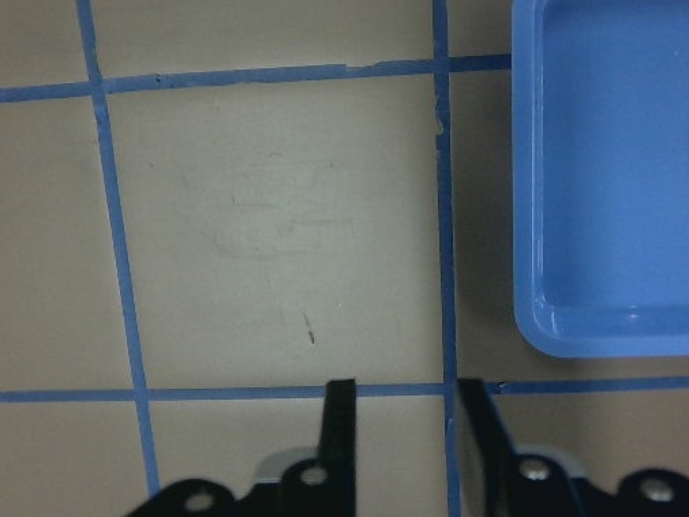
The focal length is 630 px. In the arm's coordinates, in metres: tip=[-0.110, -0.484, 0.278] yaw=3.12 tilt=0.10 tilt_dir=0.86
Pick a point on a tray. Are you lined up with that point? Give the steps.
Tray: pixel (650, 47)
Spot straight below the gripper: (401, 196)
Gap right in the picture: about 0.163 m
Gap up in the picture: about 0.099 m
Picture right, in the arm's axes = (cos(yaw), sin(yaw)) = (cos(3.12), sin(3.12)) = (-1.000, 0.022)
Picture up, in the arm's axes = (-sin(yaw), cos(yaw)) = (-0.022, -1.000)
Move = gap right * picture right + gap up * picture up = 0.163 * (-1.000, 0.022) + 0.099 * (-0.022, -1.000) = (-0.165, -0.095) m
Goal = tip + move = (-0.110, -0.484) + (-0.165, -0.095) = (-0.275, -0.579) m
Length of the move = sqrt((-0.165)^2 + (-0.095)^2) = 0.190 m
Lined up (within 0.02 m)? 0.190 >= 0.02, so no
